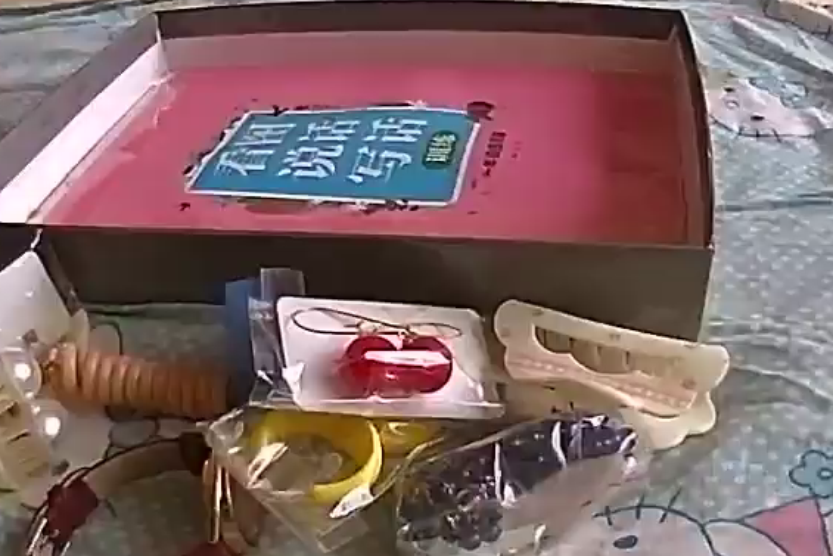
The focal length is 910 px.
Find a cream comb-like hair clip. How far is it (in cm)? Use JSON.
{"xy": [614, 344], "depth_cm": 27.4}
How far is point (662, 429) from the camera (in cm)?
26.8
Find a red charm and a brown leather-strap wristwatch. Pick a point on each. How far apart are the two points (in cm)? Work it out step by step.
Red charm: pixel (394, 360), depth ≈ 25.5 cm
Brown leather-strap wristwatch: pixel (131, 533), depth ≈ 26.9 cm
Difference across the image ≈ 9.6 cm
Depth difference = 26.9 − 25.5 = 1.4 cm
Straight-line distance = √(difference across the image² + depth difference²) = √(9.6² + 1.4²) = 9.7 cm
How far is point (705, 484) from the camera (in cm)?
26.0
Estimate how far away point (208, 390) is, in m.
0.295
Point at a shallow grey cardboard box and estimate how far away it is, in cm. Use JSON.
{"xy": [404, 282], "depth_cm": 29.9}
